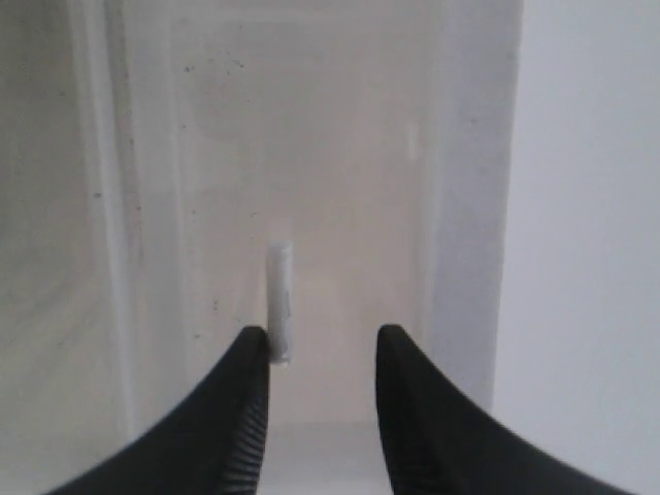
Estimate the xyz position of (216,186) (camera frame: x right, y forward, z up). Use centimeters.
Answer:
(-2.9, 13.2, 1.0)

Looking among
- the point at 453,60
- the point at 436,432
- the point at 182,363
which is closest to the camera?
the point at 436,432

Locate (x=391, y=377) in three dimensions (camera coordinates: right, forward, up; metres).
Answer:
(0.012, 0.099, -0.029)

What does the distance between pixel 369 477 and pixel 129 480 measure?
99mm

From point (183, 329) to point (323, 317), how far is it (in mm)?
39

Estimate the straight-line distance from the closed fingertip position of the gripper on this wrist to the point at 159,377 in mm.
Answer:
53

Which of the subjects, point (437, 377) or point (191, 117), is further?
point (191, 117)

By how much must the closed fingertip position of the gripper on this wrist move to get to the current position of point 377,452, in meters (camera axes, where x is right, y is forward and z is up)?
(0.015, 0.025, -0.032)

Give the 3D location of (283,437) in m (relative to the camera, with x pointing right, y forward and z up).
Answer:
(-0.013, 0.147, -0.061)

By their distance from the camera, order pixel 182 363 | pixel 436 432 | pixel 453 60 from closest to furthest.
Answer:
pixel 436 432 < pixel 453 60 < pixel 182 363

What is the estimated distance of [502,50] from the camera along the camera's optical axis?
4.37 inches

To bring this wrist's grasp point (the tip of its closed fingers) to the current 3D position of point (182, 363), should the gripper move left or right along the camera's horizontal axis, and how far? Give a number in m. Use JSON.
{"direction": "left", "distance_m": 0.040}

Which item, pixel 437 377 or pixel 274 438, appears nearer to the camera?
pixel 437 377

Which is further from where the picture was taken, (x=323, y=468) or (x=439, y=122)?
(x=323, y=468)

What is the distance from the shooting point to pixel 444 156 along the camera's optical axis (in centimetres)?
11.5

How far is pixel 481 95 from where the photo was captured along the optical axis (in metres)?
0.11

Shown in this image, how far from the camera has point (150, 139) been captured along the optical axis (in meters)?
0.13

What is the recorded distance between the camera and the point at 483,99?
0.11 m

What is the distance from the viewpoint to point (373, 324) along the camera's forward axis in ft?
0.46

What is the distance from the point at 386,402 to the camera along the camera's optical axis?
105 mm

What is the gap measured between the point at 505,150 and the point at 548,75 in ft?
0.09

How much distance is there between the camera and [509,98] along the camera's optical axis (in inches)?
4.49

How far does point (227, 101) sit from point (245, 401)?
75mm

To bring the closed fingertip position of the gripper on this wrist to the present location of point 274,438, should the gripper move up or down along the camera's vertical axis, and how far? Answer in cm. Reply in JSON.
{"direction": "down", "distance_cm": 2.9}

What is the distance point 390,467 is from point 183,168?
85 millimetres

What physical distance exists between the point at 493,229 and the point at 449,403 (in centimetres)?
5.1

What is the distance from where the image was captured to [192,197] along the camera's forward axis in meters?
0.13
